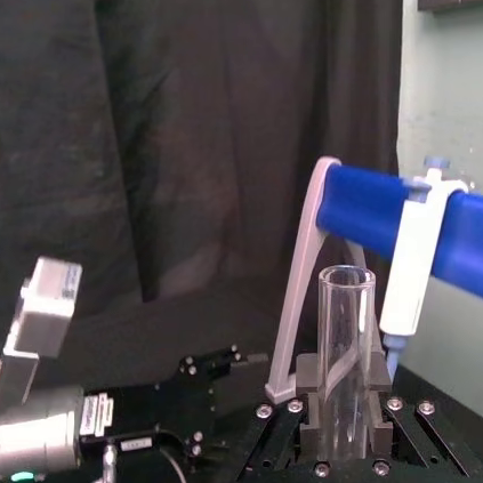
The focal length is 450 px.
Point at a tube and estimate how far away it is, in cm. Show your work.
Pixel: (351, 381)
Edges: (319, 362), (369, 363)
Size in pixels = √((369 − 319)² + (363 − 362)²) = 50 px
True size ≈ 1.6 cm
Depth = focal length × true size / size in pixels = 450 × 1.6 / 50 = 14.4 cm
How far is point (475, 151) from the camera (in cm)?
76.3
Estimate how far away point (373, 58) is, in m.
0.790
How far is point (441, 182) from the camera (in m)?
0.328
